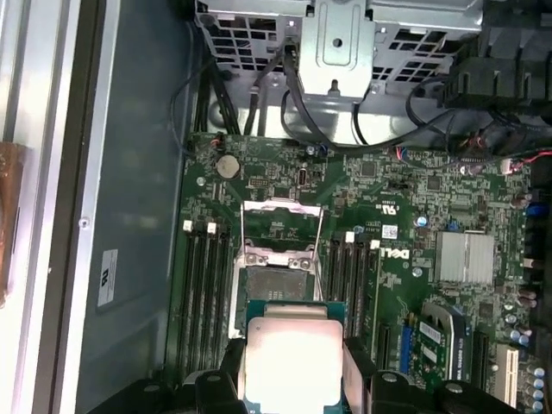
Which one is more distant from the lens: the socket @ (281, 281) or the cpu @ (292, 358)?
The socket

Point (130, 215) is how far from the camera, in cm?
21.2 cm

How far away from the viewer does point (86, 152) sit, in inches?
6.1 in

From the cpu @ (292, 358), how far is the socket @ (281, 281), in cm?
14.5 cm

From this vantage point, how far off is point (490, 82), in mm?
227 mm

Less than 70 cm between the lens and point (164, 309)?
Yes

